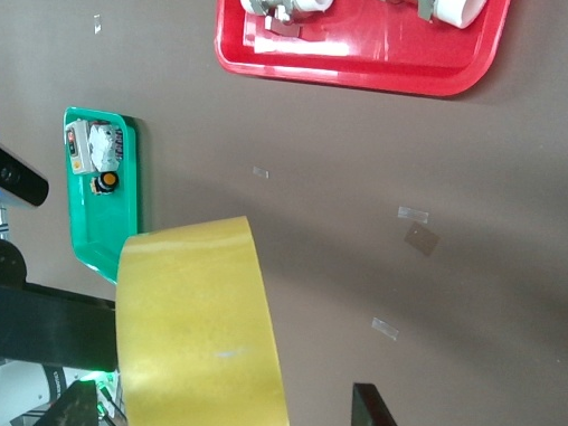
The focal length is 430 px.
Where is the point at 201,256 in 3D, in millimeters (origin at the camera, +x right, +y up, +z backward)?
(-30, -16, -157)

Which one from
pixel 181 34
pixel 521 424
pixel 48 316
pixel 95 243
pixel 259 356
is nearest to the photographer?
pixel 259 356

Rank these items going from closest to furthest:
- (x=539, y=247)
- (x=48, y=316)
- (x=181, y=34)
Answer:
1. (x=48, y=316)
2. (x=539, y=247)
3. (x=181, y=34)

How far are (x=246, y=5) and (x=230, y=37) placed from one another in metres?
0.063

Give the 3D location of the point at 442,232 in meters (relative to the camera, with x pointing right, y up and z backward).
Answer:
(0.149, -0.018, -0.416)

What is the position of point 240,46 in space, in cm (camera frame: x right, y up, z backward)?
(-5.3, 20.5, -54.0)

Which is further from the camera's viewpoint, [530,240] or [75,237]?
[75,237]

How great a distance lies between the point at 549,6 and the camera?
0.338 metres

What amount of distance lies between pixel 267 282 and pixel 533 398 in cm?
32.4

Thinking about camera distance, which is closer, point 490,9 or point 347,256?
point 490,9

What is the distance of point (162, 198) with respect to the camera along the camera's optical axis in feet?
2.402

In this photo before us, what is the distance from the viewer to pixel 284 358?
1.928 feet

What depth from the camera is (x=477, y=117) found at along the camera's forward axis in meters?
0.381

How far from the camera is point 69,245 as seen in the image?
3.466 feet

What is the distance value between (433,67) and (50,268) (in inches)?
45.66

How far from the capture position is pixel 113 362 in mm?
194

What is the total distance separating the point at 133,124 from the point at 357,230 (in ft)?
1.564

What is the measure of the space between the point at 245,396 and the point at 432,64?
35.1 centimetres

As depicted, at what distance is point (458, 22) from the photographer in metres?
0.350

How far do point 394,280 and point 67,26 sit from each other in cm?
82.9

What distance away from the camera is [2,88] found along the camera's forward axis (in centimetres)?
121.9

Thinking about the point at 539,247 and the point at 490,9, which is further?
the point at 539,247

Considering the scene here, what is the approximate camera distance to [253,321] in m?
0.141
